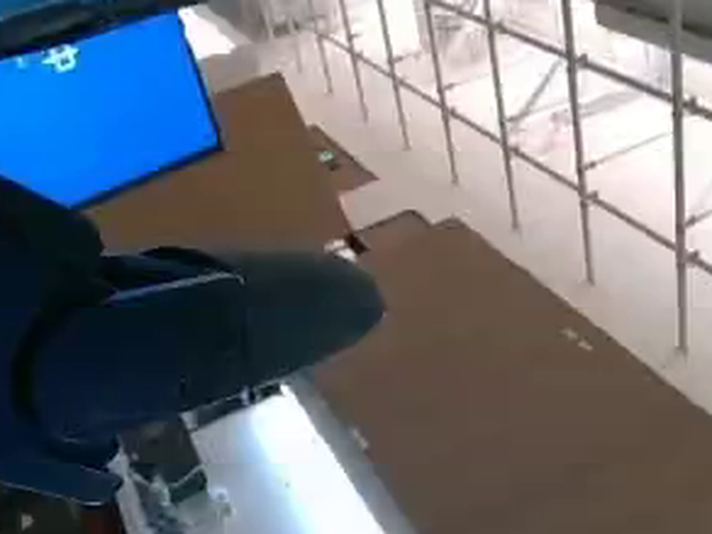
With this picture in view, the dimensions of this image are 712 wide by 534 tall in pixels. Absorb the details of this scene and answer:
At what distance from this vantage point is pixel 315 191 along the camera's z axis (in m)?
3.653

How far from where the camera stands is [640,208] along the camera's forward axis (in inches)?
156.54

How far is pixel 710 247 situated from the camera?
12.123 feet

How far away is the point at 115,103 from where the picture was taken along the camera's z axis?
1438mm

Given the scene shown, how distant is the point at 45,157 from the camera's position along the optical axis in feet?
4.595

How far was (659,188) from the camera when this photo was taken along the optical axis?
3910 mm
